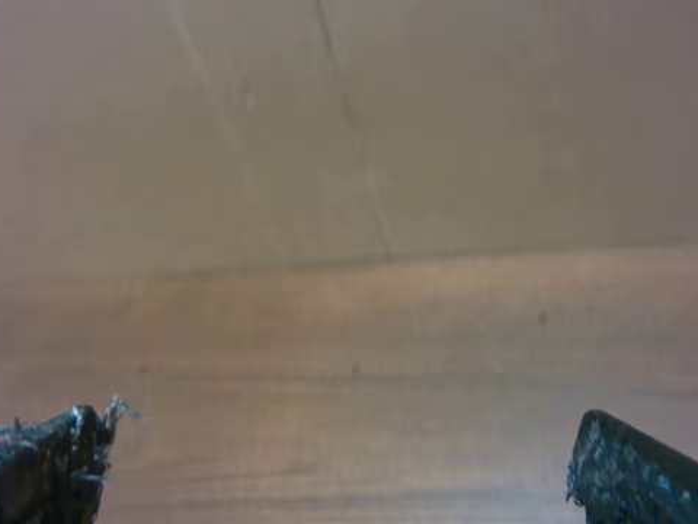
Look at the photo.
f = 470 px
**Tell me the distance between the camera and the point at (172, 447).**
about 46.6cm

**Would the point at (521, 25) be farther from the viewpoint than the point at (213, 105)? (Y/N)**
N

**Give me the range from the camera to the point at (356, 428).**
about 41.9cm

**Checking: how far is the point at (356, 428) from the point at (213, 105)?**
about 35.2cm

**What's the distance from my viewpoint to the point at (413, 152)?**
about 47.2cm

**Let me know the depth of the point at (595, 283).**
about 45.7cm

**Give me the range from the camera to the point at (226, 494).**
about 41.1cm

